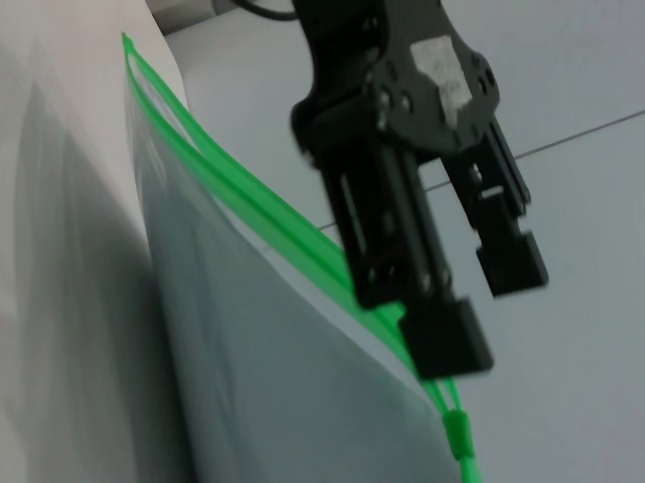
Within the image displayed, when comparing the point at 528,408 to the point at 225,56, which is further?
the point at 225,56

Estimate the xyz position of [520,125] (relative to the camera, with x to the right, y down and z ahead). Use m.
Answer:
(0.173, -0.107, 0.556)

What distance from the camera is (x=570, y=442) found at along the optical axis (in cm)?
42.5

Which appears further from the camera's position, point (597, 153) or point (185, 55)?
point (185, 55)

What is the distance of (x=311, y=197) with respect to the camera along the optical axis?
22.96 inches

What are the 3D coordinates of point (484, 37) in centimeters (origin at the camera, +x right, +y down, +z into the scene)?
(15.5, -20.6, 61.6)

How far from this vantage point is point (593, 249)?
485 mm

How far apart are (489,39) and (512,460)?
1.314 feet

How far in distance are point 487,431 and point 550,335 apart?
0.087 metres

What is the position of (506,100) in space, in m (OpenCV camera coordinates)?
(0.165, -0.134, 0.573)

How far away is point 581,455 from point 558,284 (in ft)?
0.421

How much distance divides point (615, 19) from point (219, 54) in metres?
0.422

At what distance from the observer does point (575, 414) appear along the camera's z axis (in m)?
0.433

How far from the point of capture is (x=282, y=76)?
67.0cm

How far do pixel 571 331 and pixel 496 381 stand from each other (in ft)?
0.223

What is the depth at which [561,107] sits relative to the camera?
0.555 m

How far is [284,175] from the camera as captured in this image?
60.4 cm

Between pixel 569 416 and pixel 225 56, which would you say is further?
pixel 225 56

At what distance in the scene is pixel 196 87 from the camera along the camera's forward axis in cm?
70.0

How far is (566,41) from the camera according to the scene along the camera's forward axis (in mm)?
589
